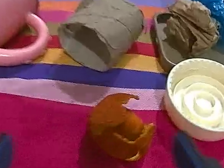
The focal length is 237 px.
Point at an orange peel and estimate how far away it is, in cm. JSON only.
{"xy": [121, 132], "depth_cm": 12.0}
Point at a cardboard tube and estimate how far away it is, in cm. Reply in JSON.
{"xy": [100, 32], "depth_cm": 15.1}
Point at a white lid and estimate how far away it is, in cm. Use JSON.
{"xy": [207, 103], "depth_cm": 14.4}
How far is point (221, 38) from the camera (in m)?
0.17
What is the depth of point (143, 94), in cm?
16.1
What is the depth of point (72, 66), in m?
0.18
